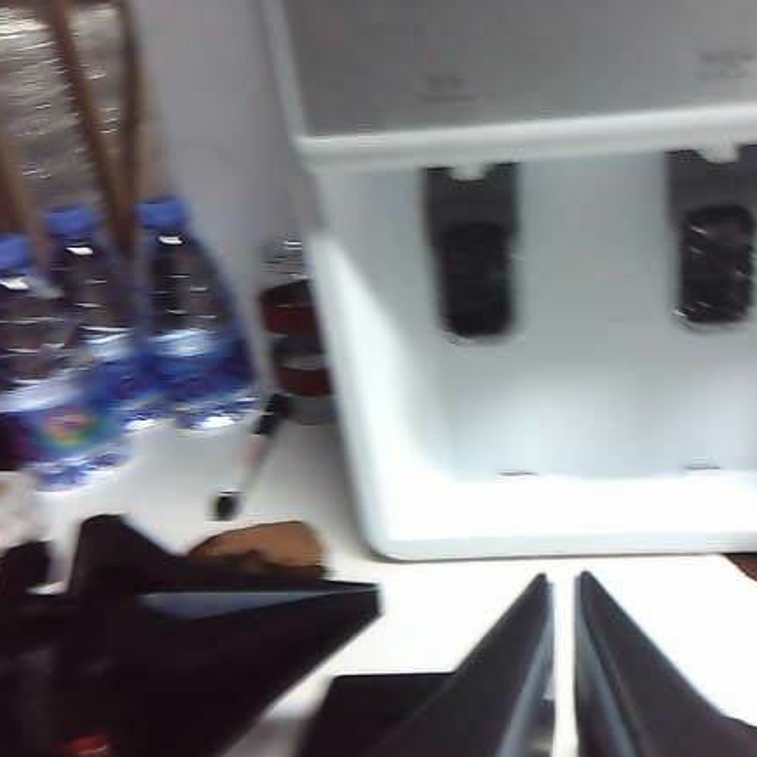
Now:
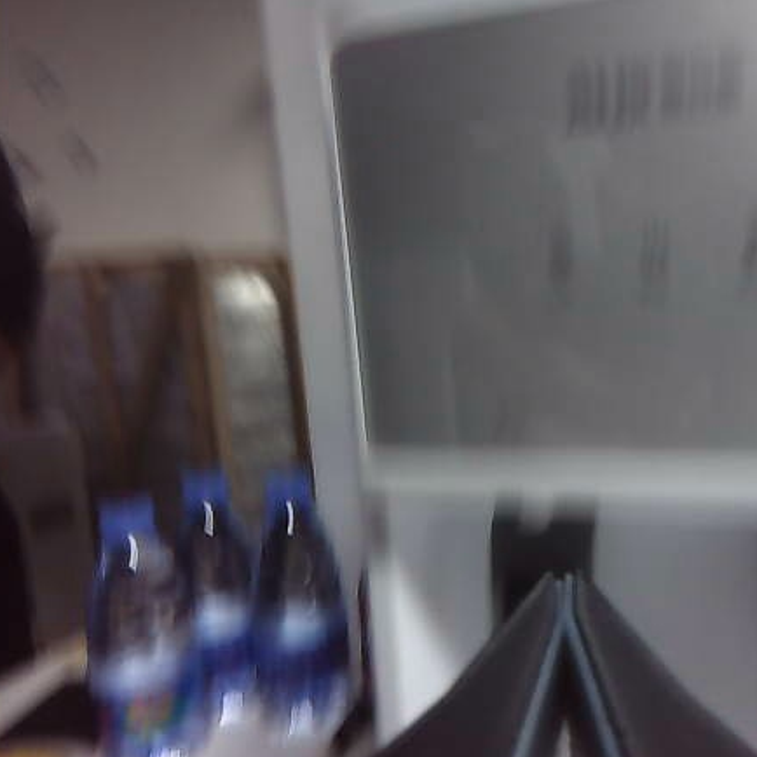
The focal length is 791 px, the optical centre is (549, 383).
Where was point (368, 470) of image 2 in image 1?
[291, 131]
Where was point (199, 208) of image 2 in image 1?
out of view
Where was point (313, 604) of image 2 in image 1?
[213, 314]
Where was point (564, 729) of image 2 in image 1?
on the gripper
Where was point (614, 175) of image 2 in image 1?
out of view
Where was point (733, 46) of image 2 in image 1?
out of view
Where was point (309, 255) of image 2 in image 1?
out of view
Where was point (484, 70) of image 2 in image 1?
out of view
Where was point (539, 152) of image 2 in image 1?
out of view
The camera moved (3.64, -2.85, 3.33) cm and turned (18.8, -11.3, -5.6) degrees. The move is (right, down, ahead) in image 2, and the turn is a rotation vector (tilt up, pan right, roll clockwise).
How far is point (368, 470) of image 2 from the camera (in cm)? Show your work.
In image 1: (291, 131)
Lens distortion: small
With the camera's turn undone = (291, 131) rotated by (-18.8, 11.3, 5.6) degrees = (476, 389)
Disparity in x = 476 - 368 = 108 px
Pixels from centre = 476 - 549 = -73 px
Depth = (focal length × move right - pixels from centre × move ahead) / disparity = (791 × 3.64 - (-73) × 3.33) / 108 = (2879.24 - (-243.09)) / 108 = 3122.33 / 108 = 28.9 cm
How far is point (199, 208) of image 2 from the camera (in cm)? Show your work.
In image 1: out of view, so can't triangulate
Estimated depth ≈ 249.6 cm
